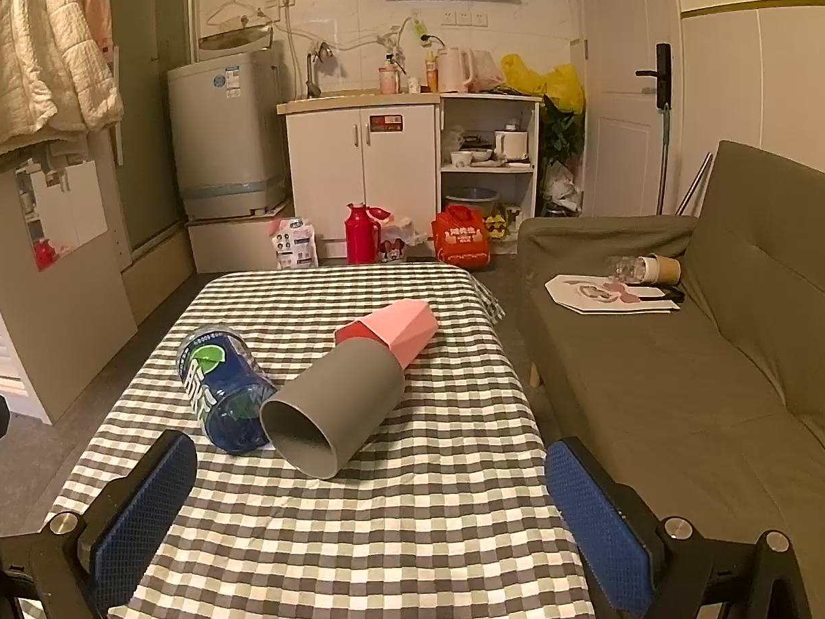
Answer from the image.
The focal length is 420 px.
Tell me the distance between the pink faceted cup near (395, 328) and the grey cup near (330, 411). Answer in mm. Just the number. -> 120
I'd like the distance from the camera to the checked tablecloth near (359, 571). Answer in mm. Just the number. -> 221
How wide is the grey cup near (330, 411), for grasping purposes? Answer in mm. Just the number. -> 65
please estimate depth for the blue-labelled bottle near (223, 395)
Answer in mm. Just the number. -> 289
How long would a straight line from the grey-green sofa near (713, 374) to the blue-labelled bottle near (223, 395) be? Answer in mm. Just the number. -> 868
